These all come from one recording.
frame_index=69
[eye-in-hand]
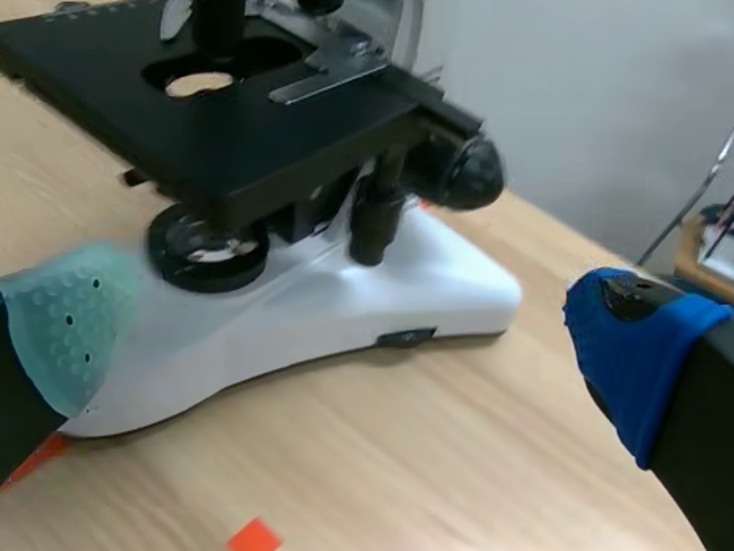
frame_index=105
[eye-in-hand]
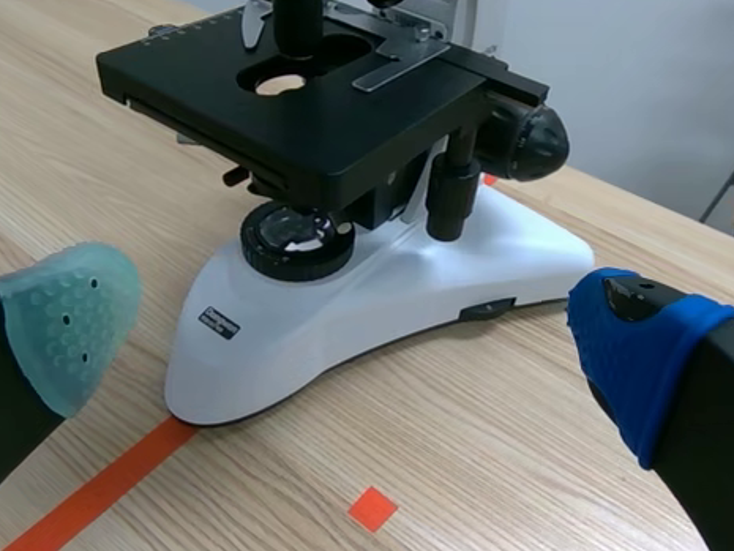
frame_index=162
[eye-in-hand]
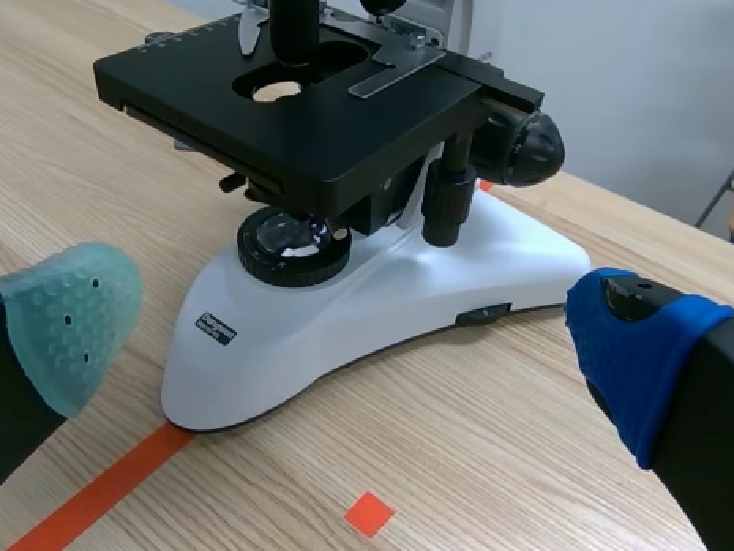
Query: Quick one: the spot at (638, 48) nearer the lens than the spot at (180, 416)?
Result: No
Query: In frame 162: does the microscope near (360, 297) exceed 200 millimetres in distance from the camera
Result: Yes
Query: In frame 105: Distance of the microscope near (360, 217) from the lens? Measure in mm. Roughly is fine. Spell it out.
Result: Three hundred seventy-two millimetres
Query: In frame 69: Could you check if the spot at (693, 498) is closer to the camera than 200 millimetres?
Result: Yes
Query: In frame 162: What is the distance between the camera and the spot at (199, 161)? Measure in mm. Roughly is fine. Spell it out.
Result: Five hundred sixty millimetres
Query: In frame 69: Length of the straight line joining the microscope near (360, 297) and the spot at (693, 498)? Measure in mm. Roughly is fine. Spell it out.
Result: Two hundred eighty-seven millimetres
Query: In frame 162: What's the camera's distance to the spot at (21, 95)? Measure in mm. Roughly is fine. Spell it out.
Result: Six hundred twenty-three millimetres
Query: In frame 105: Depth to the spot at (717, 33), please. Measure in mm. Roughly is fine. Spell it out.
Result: One thousand two hundred twenty millimetres
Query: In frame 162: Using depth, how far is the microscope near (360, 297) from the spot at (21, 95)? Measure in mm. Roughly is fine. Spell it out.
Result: Four hundred seventy millimetres
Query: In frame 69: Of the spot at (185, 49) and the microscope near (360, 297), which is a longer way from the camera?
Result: The microscope near (360, 297)
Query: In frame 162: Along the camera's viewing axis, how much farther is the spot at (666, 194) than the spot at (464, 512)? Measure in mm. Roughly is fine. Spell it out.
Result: One thousand one hundred forty-seven millimetres
